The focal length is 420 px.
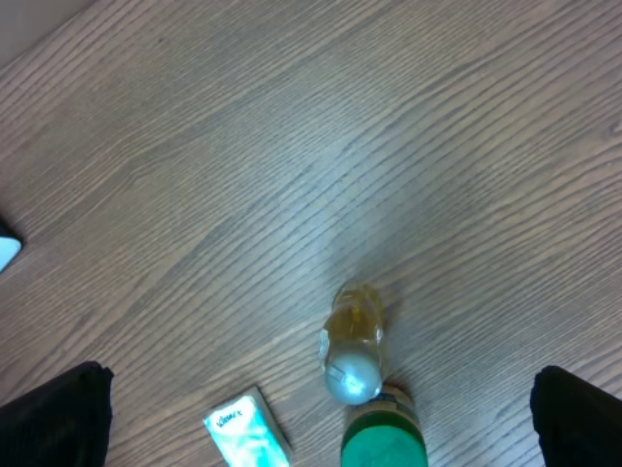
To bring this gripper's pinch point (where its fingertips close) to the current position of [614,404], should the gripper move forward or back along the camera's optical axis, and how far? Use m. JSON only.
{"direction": "back", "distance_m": 0.026}

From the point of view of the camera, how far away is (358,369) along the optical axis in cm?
22.8

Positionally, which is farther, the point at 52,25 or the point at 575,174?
the point at 52,25

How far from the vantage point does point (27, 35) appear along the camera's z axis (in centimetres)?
41.2

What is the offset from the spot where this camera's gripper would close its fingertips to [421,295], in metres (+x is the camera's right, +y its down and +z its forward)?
(0.098, 0.022, 0.287)

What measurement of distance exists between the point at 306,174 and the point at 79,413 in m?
0.33

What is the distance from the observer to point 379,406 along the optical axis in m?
0.34

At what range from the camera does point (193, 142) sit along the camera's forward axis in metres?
0.41

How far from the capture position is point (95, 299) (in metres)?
0.42

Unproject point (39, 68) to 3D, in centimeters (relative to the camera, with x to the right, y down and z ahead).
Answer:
(-26.8, -16.4, 42.6)

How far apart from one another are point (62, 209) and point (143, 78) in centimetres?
15.2

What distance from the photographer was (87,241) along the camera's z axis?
424 mm

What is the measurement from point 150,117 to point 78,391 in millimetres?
375

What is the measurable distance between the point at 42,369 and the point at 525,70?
1.793 feet

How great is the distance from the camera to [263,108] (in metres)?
0.40

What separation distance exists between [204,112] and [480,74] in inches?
10.17

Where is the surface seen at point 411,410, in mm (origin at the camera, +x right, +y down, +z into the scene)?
(86, 151, 355)

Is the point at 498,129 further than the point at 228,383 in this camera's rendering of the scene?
No

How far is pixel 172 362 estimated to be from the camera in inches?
16.37

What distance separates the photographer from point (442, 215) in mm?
378

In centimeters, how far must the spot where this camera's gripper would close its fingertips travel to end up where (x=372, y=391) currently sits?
14.6

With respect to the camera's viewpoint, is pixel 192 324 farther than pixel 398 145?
Yes

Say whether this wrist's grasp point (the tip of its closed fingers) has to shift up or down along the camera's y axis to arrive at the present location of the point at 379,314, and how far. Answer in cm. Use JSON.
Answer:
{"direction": "down", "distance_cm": 3.3}

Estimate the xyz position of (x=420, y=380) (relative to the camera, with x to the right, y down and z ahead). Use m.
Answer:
(0.102, 0.136, 0.384)

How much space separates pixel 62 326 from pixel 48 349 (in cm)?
2.9
